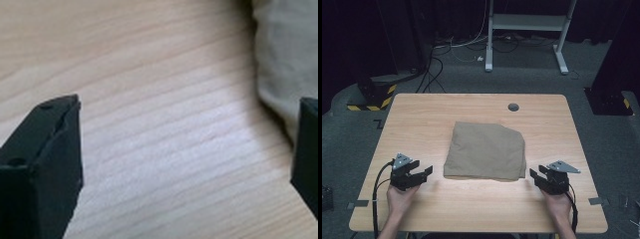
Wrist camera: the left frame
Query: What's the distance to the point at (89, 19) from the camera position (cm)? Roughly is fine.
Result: 18 centimeters
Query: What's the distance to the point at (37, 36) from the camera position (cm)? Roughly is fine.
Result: 17 centimeters
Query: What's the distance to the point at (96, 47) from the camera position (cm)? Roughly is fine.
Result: 18 centimeters
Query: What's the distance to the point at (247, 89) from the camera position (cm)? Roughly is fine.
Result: 18 centimeters
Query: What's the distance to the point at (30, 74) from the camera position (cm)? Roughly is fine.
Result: 16 centimeters
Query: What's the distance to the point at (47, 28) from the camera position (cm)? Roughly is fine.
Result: 18 centimeters
